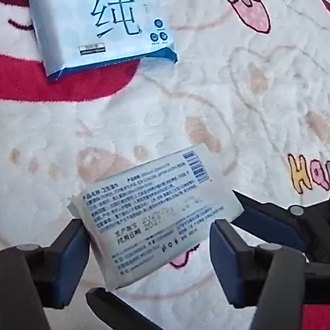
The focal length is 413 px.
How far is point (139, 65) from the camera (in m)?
0.354
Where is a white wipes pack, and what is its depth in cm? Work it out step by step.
Pixel: (148, 217)
Endpoints: (133, 167), (179, 256)
Apparent size = √((179 - 133)² + (256 - 167)²) = 100 px
Physical size ≈ 3.9 cm
Distance = focal length × physical size / apparent size = 413 × 3.9 / 100 = 16.1 cm
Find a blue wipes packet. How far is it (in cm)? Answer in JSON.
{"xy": [100, 27], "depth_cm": 32.0}
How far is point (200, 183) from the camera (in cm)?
17.3
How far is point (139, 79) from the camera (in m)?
0.345
